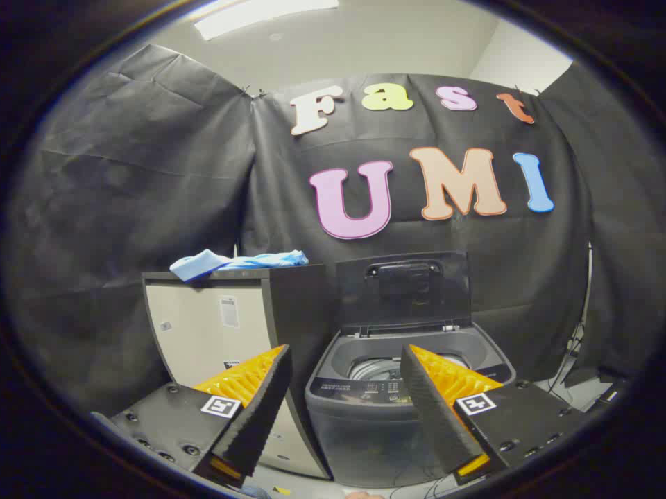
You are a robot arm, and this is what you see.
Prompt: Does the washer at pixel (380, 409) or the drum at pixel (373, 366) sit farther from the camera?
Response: The more distant is the drum.

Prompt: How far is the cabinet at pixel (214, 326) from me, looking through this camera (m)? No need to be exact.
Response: The depth is 0.33 m.

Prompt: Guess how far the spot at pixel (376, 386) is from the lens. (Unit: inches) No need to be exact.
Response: That's 12 in.

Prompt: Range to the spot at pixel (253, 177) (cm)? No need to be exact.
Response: About 82 cm.

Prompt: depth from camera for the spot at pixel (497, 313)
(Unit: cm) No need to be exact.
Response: 60 cm.

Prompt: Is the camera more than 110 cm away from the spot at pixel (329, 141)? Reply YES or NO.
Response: NO.

